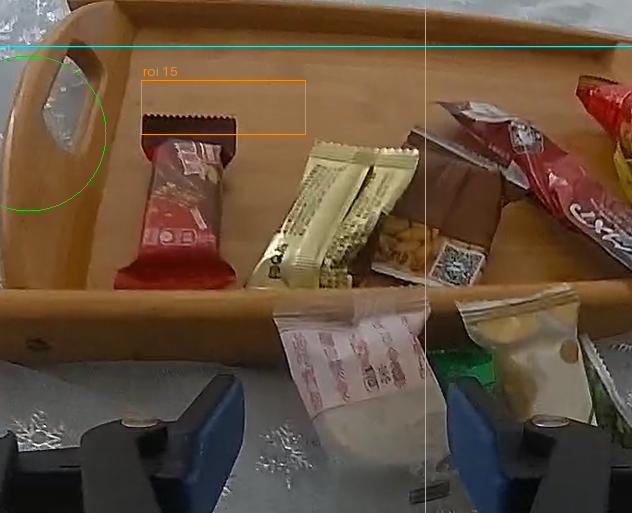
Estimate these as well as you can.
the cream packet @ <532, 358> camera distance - 164 millimeters
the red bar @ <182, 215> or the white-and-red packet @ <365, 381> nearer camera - The white-and-red packet
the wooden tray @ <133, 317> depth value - 185 millimeters
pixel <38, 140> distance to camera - 230 millimeters
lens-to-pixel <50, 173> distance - 228 millimeters
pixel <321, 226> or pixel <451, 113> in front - Pixel <321, 226>
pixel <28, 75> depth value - 247 millimeters
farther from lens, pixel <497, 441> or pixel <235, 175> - Pixel <235, 175>
